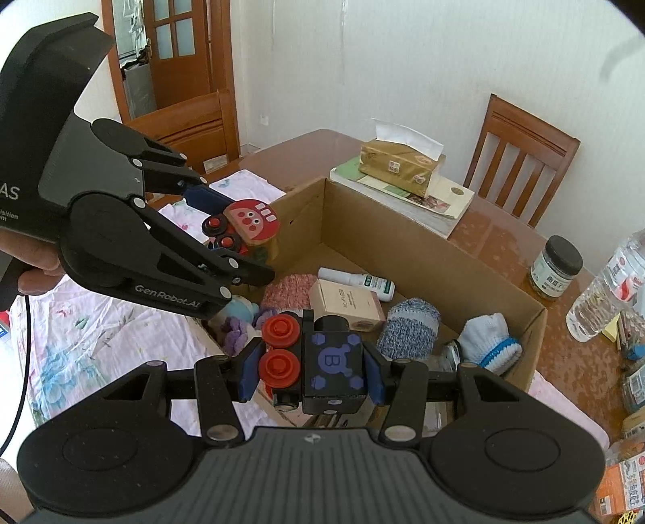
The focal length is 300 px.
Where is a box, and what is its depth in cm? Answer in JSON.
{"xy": [357, 304], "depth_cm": 30.1}
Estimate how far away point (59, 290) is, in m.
0.335
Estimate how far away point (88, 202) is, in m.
0.092
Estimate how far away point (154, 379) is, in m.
0.077
